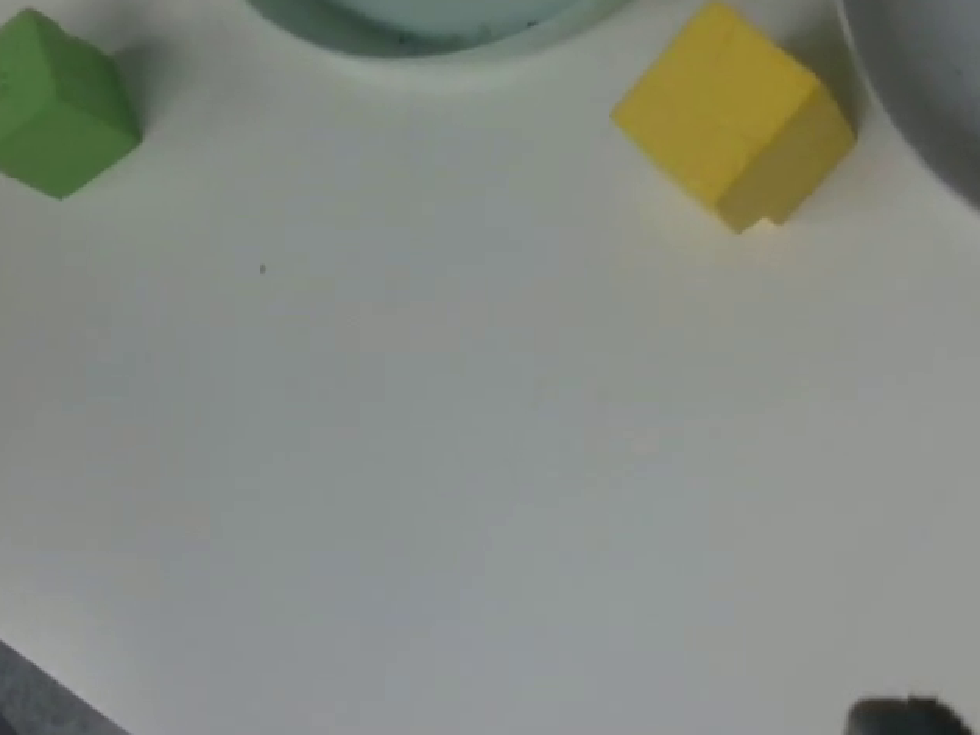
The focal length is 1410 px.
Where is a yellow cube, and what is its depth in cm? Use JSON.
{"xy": [733, 117], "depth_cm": 30.3}
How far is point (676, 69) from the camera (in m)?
0.311
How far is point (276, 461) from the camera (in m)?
0.387
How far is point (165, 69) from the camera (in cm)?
43.0
